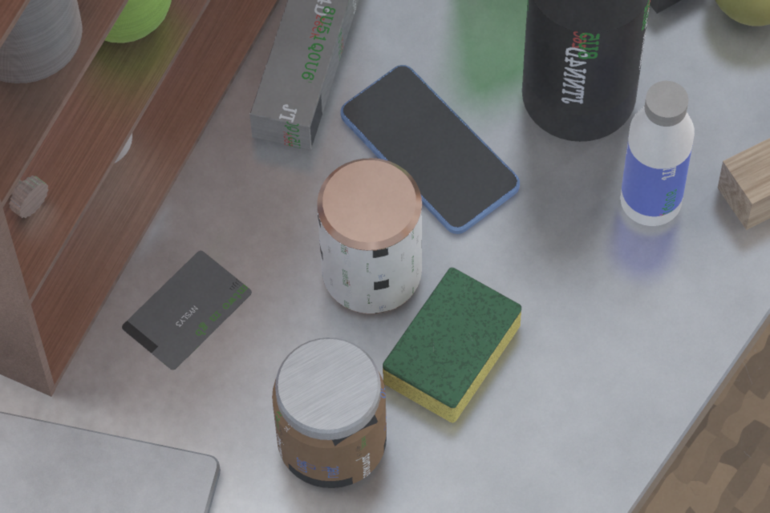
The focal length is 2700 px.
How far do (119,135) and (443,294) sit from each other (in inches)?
10.32

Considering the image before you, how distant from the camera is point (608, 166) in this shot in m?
2.04

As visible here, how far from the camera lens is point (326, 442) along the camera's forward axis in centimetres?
185.0

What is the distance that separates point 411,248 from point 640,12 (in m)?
0.23

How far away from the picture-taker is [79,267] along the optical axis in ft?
6.56

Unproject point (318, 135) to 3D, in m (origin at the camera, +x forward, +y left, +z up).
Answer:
(2.055, 0.050, 0.092)

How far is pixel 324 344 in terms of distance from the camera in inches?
73.45

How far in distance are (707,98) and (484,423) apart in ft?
1.06

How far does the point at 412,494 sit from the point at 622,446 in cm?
15.4

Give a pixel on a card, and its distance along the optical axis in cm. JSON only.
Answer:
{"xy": [186, 309], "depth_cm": 198.7}

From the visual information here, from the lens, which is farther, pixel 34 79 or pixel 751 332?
pixel 751 332

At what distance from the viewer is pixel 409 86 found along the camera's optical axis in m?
2.06

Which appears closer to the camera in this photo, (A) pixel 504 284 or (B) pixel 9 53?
(B) pixel 9 53

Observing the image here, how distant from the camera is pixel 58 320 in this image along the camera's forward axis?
1979mm

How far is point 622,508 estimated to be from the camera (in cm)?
191.2

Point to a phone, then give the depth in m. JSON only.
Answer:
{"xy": [431, 147], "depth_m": 2.039}

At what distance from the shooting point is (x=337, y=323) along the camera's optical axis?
6.502 ft

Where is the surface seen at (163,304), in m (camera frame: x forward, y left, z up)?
(1.990, 0.163, -0.035)
